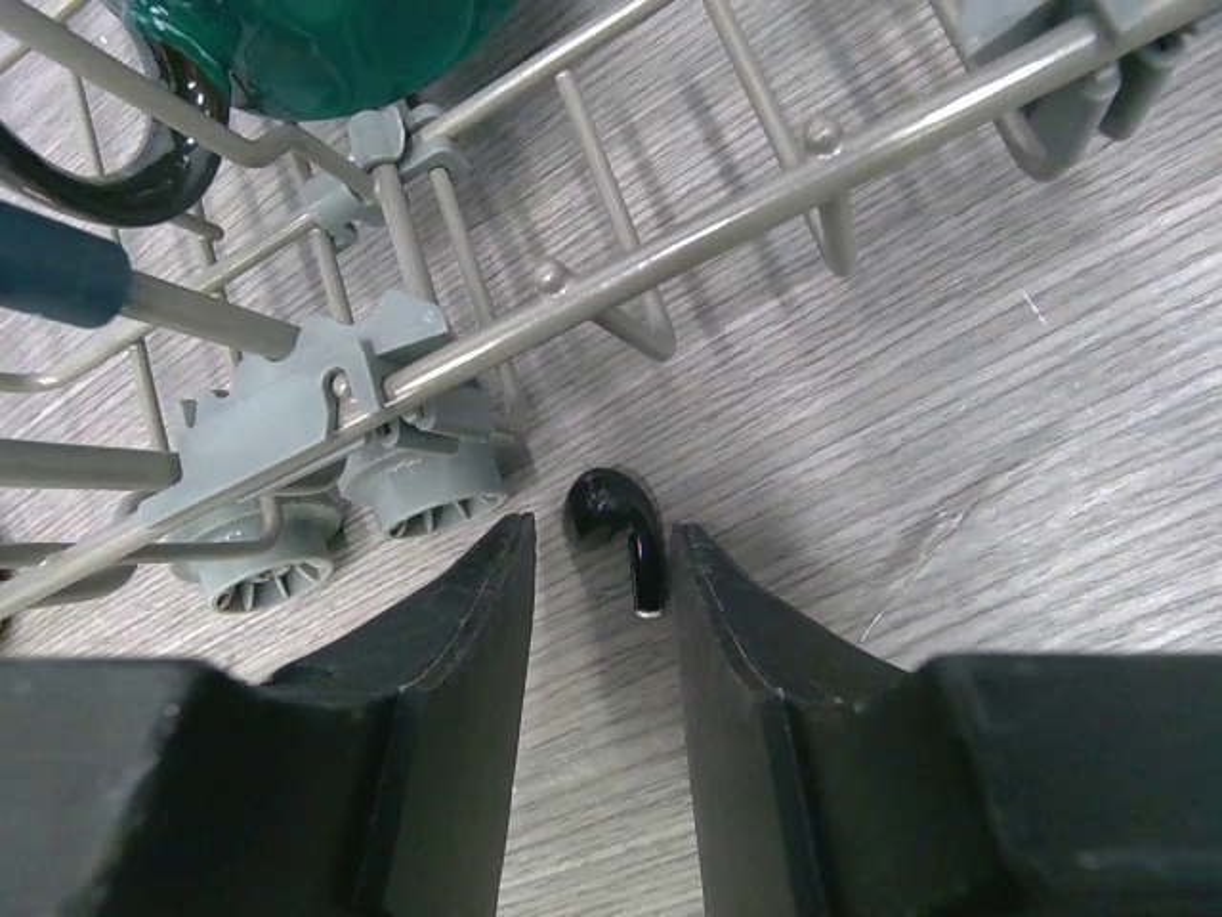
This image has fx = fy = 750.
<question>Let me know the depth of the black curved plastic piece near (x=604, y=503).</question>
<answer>around 15.1 cm</answer>
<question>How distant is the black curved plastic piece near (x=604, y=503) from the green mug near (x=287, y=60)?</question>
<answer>around 9.5 cm</answer>
